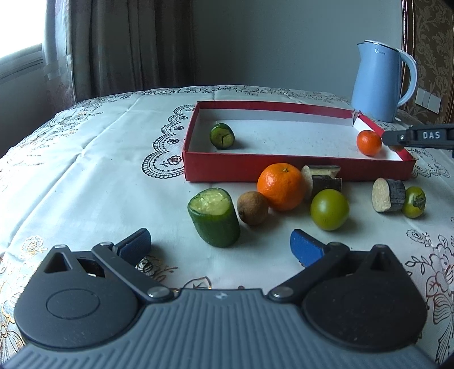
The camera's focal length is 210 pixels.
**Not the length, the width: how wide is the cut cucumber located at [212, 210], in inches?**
1.1 in

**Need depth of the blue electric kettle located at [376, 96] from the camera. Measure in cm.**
43.4 cm

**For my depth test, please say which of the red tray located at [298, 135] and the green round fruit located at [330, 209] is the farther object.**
the red tray

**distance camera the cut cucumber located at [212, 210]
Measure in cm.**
13.7 cm

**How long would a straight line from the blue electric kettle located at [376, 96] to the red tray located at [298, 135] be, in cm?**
36.9 cm

